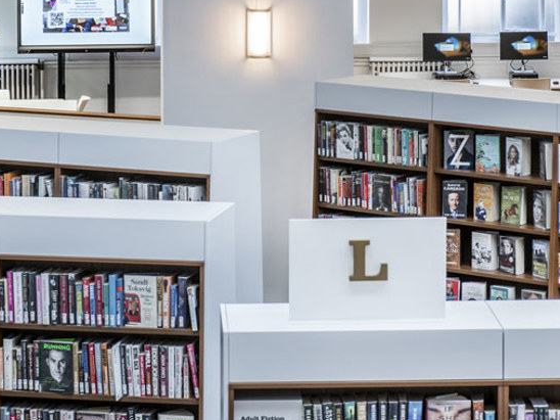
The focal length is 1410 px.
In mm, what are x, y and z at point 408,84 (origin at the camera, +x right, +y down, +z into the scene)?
(842, -826, 9249)

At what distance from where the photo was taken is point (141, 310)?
19.1 feet

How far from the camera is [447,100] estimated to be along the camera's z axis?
8.83 meters

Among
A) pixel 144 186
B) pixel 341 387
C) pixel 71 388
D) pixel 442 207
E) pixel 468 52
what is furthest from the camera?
pixel 468 52

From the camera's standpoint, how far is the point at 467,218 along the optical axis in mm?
8980

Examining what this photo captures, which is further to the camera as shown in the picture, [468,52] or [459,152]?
[468,52]

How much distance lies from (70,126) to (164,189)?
763 millimetres

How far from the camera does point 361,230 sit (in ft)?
16.6

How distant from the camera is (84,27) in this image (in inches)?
691

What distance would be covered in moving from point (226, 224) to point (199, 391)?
71 centimetres

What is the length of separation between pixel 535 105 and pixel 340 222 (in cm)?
372

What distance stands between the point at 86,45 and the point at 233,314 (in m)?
12.8

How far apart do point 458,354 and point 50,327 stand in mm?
1826

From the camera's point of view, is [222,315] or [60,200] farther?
[60,200]

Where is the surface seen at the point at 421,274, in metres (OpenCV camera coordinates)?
(0.51, 0.23, 5.08)

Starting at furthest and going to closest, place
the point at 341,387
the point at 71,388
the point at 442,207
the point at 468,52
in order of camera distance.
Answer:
the point at 468,52 → the point at 442,207 → the point at 71,388 → the point at 341,387

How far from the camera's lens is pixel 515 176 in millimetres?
8680

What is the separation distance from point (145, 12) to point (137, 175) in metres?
10.1

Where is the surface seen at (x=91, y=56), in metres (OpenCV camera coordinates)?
(-2.46, -2.00, 18.30)

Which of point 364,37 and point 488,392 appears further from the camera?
point 364,37

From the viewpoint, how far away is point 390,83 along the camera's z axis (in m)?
9.37

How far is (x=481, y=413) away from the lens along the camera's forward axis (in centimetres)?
496

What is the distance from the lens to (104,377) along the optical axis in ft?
19.2
